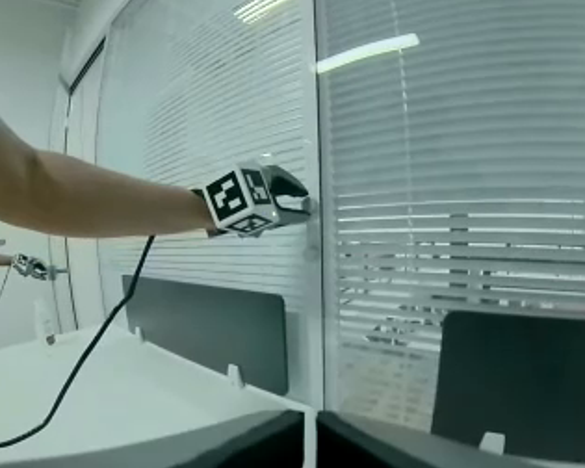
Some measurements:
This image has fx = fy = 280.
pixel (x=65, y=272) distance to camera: 170 cm.
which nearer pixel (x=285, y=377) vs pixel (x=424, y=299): Pixel (x=424, y=299).
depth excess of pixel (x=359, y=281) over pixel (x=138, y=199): 16 cm.
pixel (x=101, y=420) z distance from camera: 45 cm.
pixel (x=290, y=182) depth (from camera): 49 cm.
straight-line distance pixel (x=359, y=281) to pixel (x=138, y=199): 37 cm.
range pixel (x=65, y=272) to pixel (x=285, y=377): 197 cm.
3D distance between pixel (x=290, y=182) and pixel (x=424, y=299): 30 cm.
